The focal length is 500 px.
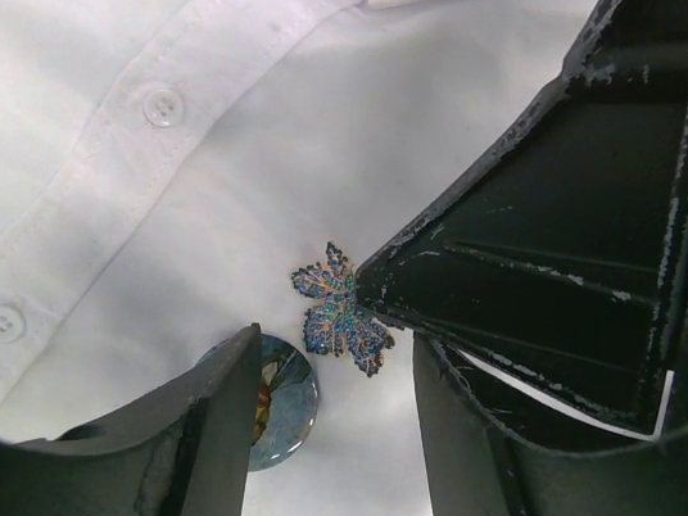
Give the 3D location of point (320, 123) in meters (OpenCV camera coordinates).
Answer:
(-0.008, -0.046, 0.173)

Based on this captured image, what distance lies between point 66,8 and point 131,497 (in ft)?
0.513

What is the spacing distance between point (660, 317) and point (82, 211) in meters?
0.158

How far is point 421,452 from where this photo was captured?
0.611 ft

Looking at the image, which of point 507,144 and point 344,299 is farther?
point 344,299

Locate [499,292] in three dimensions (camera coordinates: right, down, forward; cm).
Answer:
(3.4, 0.7, 10.9)

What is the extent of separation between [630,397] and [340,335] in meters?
0.104

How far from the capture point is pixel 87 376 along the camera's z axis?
161 mm

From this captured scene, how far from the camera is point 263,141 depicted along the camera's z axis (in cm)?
17.0

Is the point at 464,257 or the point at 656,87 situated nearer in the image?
the point at 656,87

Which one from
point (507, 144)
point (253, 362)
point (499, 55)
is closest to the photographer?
point (507, 144)

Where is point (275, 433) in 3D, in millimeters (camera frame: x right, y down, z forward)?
(-24, 61, 171)

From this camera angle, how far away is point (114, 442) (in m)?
0.068

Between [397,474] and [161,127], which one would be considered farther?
[397,474]

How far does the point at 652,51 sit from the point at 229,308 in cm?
13.5

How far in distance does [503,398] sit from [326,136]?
0.368ft

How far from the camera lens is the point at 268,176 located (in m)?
0.171

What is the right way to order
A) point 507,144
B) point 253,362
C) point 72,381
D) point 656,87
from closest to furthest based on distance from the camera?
point 656,87 → point 507,144 → point 253,362 → point 72,381

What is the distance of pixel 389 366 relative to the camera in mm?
182

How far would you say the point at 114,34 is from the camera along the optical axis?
0.520 ft

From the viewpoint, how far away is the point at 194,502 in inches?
3.20

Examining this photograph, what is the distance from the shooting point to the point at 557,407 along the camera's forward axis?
101 mm

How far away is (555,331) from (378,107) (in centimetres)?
10.6
